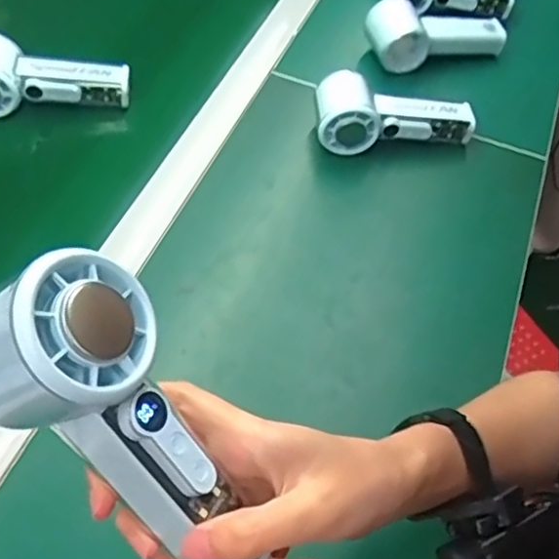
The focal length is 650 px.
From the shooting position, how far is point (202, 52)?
1029mm

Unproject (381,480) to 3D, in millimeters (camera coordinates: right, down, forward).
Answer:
(44, 87, 279)

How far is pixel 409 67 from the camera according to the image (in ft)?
2.32

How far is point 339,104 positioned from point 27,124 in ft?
1.04

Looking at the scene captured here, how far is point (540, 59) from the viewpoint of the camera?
2.560 feet

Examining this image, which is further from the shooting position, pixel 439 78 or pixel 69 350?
pixel 439 78

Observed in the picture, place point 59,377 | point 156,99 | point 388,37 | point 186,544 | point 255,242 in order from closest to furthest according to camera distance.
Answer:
point 59,377, point 186,544, point 255,242, point 388,37, point 156,99

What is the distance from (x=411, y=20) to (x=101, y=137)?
35.0 cm

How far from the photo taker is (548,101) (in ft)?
2.61

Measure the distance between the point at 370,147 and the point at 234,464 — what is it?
1.349 ft

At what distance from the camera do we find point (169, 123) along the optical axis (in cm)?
114.9

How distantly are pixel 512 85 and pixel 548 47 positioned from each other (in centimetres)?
7.5

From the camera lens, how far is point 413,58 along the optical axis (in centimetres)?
69.4

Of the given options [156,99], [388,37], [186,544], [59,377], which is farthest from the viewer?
[156,99]

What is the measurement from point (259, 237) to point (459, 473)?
28.7 cm

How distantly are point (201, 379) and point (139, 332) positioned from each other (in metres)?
0.24

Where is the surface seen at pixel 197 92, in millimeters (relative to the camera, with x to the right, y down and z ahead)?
(-137, -315, 1092)

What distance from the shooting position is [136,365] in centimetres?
24.5

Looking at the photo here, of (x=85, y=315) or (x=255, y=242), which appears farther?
(x=255, y=242)

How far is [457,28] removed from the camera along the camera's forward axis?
0.69m

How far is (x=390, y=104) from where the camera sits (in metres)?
0.61

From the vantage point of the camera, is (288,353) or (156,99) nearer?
(288,353)

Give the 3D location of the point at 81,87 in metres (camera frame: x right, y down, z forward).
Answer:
(-0.192, -0.187, 0.639)
